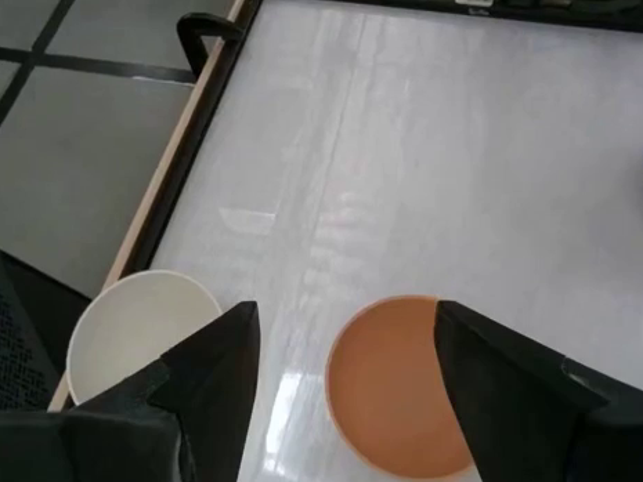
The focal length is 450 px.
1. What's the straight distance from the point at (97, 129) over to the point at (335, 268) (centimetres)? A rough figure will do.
It comes to 154 cm.
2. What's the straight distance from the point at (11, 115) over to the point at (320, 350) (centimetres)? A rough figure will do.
It comes to 188 cm.
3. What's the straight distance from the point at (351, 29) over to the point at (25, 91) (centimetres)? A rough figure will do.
It comes to 173 cm.
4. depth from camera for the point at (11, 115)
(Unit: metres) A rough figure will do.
Depth: 1.74 m.
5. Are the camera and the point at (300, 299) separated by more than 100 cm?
No
